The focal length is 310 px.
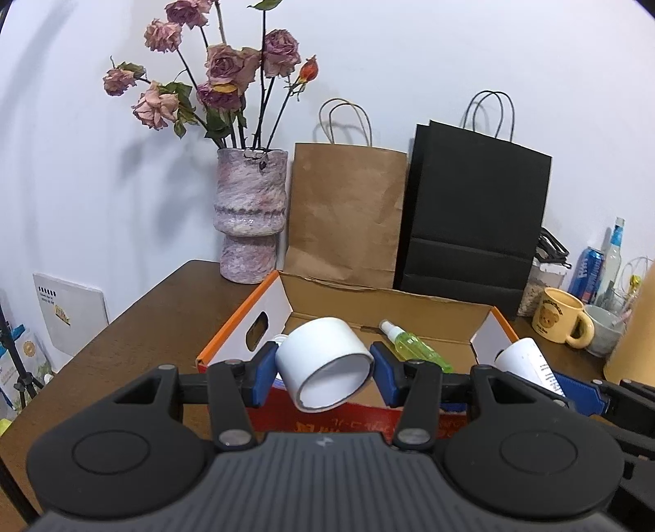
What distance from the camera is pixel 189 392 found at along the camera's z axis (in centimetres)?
9.2

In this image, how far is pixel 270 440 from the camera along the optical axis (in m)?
0.059

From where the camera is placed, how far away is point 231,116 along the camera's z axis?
0.421 metres

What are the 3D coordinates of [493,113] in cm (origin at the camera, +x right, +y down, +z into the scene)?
(34.5, -32.6, 49.5)

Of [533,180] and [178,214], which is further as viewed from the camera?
[178,214]

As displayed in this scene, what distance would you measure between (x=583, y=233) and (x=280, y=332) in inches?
29.38

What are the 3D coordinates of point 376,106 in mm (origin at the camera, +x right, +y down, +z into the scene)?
(98, -318, 518)

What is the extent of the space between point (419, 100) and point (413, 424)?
59.6cm

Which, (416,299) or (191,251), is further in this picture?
(191,251)

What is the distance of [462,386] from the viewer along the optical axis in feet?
0.317

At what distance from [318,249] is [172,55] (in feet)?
1.819

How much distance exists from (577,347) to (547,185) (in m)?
0.304

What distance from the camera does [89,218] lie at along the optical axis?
646 millimetres

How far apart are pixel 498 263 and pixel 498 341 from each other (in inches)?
7.58

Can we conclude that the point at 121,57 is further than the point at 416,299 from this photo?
Yes

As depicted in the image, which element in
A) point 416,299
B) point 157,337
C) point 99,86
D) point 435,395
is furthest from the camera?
point 99,86

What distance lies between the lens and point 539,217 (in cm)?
45.0

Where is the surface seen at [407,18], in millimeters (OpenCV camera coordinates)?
(162, -508, 435)

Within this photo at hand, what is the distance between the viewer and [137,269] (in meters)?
0.688

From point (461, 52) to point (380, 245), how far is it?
1.448ft

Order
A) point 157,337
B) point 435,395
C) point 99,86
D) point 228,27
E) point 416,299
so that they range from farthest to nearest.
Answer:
point 99,86 > point 228,27 > point 416,299 > point 157,337 > point 435,395

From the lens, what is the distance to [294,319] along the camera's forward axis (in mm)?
446

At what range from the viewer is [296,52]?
0.338 metres
